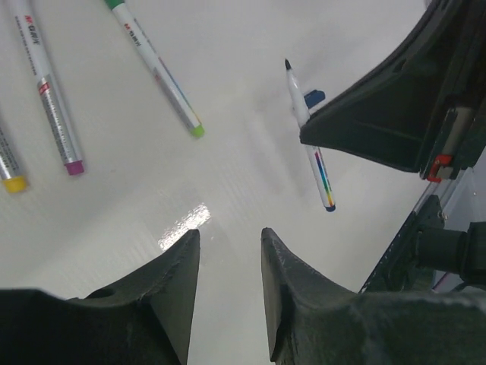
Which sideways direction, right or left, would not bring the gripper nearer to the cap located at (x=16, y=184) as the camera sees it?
right
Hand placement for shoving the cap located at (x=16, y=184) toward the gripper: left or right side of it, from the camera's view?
left
